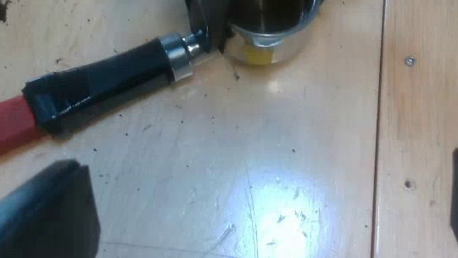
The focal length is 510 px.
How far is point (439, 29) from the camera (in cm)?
30.8
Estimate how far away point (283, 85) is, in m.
0.292
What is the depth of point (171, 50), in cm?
27.4
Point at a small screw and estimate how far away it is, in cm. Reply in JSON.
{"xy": [411, 60], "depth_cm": 29.9}
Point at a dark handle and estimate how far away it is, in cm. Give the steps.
Position in the image: (55, 96)
Endpoints: (33, 112), (166, 54)
Size in pixels = sqrt((166 - 33)**2 + (112 - 54)**2) = 145 px
True size ~ 7.1 cm
Distance = focal length * true size / size in pixels = 510 * 7.1 / 145 = 25.0 cm
